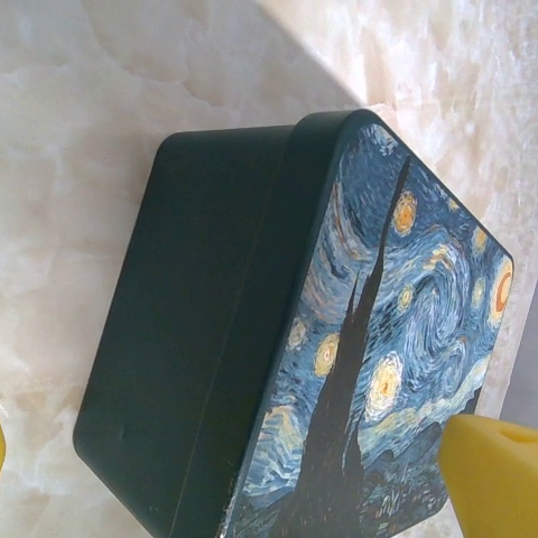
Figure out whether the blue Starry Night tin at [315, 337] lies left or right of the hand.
Right.
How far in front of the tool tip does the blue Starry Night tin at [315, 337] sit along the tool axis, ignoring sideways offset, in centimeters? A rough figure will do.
About 2cm.
